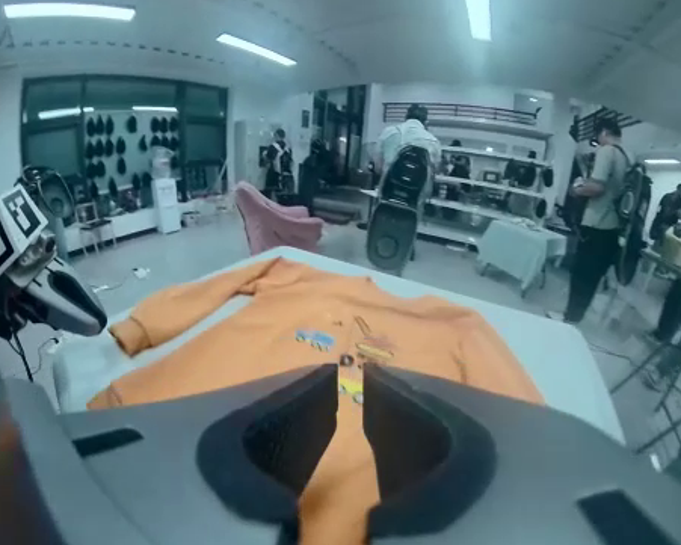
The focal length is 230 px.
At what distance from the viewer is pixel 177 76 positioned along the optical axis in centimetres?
260.3

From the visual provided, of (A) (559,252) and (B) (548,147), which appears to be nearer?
(A) (559,252)

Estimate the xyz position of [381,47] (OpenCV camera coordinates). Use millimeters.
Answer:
(550, -3145, 2299)

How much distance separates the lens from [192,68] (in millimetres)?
2587

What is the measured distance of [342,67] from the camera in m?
2.988

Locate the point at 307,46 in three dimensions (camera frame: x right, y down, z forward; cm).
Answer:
(-52.0, -326.6, 238.7)

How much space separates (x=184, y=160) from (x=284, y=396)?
4775mm

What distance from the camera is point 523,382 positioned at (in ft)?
0.759

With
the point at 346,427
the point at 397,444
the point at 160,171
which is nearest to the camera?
the point at 397,444

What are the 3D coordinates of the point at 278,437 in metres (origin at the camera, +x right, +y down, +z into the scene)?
(-0.023, 0.060, 0.072)

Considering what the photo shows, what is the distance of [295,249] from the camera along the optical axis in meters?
0.668

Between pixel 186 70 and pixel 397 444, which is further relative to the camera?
pixel 186 70

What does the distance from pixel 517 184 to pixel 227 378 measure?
3.482 meters

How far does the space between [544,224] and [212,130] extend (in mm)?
5735

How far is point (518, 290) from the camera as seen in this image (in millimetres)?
2019

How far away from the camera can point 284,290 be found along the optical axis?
16.91 inches

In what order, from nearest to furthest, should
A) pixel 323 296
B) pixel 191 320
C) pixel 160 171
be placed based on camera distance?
pixel 191 320, pixel 323 296, pixel 160 171

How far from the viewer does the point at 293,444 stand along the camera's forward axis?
76mm

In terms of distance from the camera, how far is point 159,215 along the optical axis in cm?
292.4

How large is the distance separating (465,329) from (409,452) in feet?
1.032

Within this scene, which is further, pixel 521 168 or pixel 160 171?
pixel 160 171

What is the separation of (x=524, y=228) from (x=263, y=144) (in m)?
4.470

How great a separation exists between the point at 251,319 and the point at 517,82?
4611 millimetres
